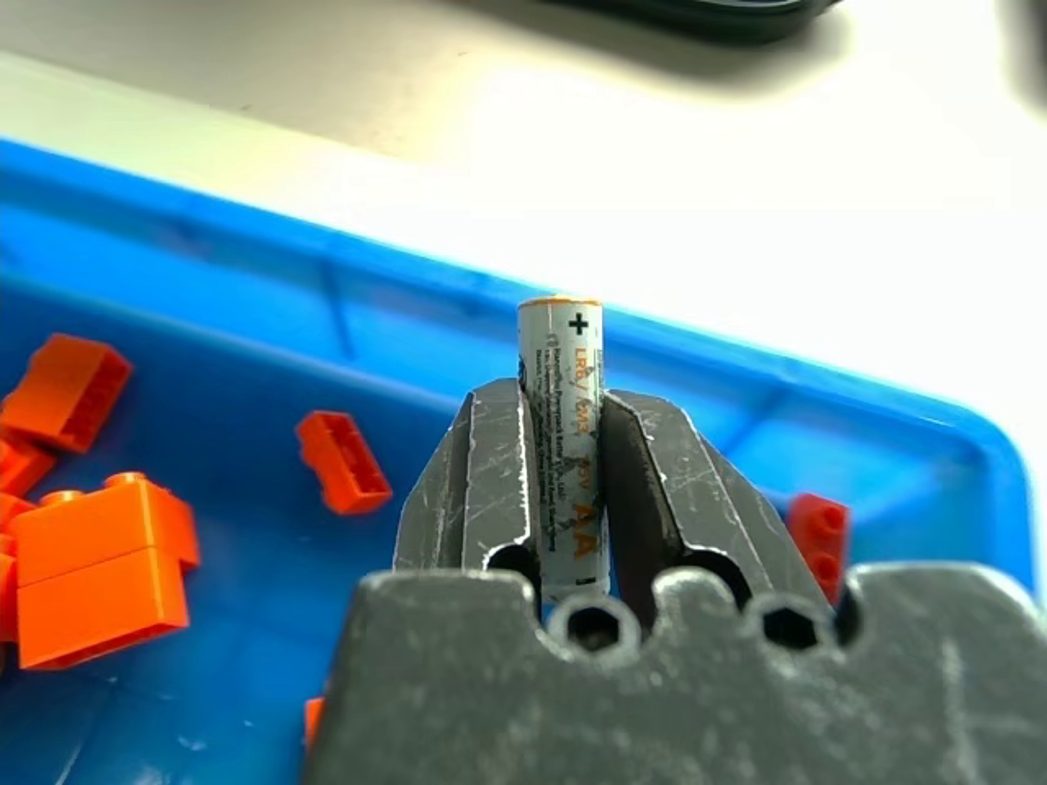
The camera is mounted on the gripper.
If the robot picked up the small orange block at column 336, row 453, which way would it have to carry it in the image to reach the battery, down or up?
A: up B: down
A: up
Direction check: does moving the battery to the small orange block at column 336, row 453 mean going left or right in the image?
A: left B: right
A: left
Is the 3 centimeters finger gap too small to fit the small orange block at column 336, row 453?
A: Yes B: No
B: No
What is the depth of the small orange block at column 336, row 453 relative to the battery, as seen from the camera: closer or farther?
A: farther B: closer
A: farther
